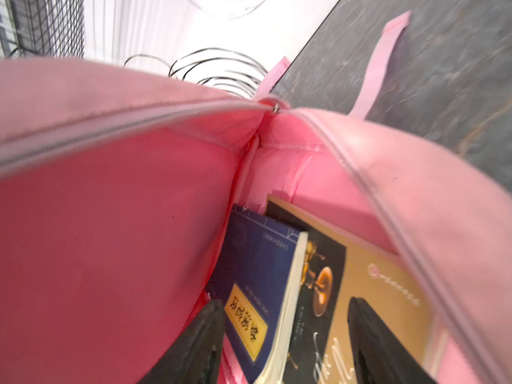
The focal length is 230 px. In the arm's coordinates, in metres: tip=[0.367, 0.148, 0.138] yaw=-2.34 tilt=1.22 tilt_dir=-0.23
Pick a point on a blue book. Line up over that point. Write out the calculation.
Blue book: pixel (254, 321)
Where the gripper would land: (428, 305)
Offset right in the picture ≈ -0.137 m
Offset up in the picture ≈ -0.013 m
Picture right, in the arm's axes = (cos(yaw), sin(yaw)) = (cos(-2.34), sin(-2.34)) = (-0.696, -0.718)
Picture up, in the arm's axes = (-sin(yaw), cos(yaw)) = (0.718, -0.696)
Move = offset right * picture right + offset up * picture up = -0.137 * (-0.696, -0.718) + (-0.013) * (0.718, -0.696) = (0.086, 0.107) m
Goal = tip + move = (0.367, 0.148) + (0.086, 0.107) = (0.453, 0.255) m
Length of the move = sqrt(0.086^2 + 0.107^2) = 0.137 m
Already lined up (within 0.02 m)? 0.137 >= 0.02, so no
